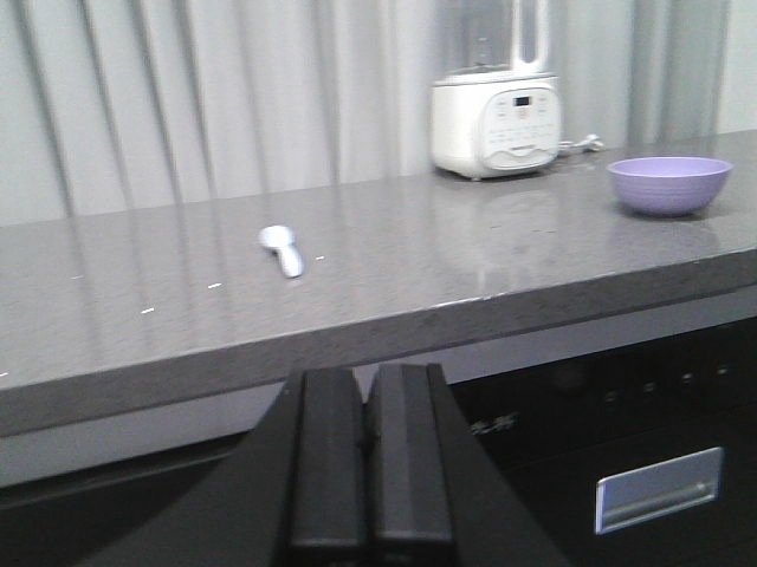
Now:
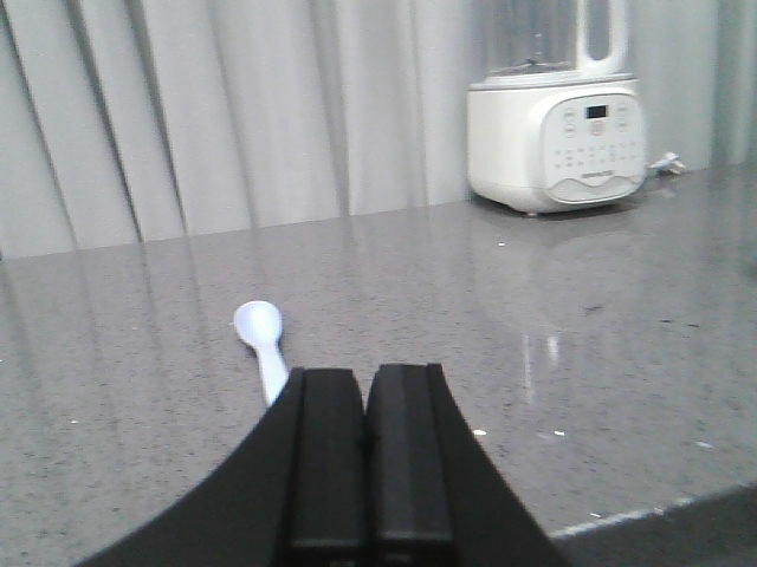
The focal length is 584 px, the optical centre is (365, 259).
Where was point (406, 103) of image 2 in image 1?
[384, 96]
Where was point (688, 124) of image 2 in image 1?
[609, 112]
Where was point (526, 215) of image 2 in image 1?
[472, 180]
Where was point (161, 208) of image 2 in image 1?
[197, 177]
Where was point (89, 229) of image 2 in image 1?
[143, 193]
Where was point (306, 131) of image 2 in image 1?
[308, 118]
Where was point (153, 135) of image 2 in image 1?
[192, 121]
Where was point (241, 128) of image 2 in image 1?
[258, 116]
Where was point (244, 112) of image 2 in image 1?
[259, 104]
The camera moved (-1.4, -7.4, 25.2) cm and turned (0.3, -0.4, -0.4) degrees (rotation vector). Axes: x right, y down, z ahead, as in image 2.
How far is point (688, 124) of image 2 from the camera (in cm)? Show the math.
Same point in image 1: (609, 112)
Lens distortion: small
Corrected for the turn = (609, 112) rotated by (-0.3, 0.4, 0.4) degrees = (614, 117)
Disparity in x = 614 − 688 = -74 px
Pixels from centre = 614 − 365 = 249 px
Depth = (focal length × move right − pixels from centre × move ahead) ÷ disparity = (584 × (-1.4) − 249 × 25.2) ÷ (-74) = (-817.6 − 6274.8) ÷ (-74) = -7092.4 ÷ (-74) = 95.8 cm
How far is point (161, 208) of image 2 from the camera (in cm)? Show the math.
Same point in image 1: (197, 177)
Lens distortion: small
Corrected for the turn = (197, 177) rotated by (-0.3, 0.4, 0.4) degrees = (202, 179)
Disparity in x = 202 − 161 = 41 px
Pixels from centre = 202 − 365 = -163 px
Depth = (focal length × move right − pixels from centre × move ahead) ÷ disparity = (584 × (-1.4) − (-163) × 25.2) ÷ 41 = (-817.6 − (-4107.6)) ÷ 41 = 3290 ÷ 41 = 80.2 cm
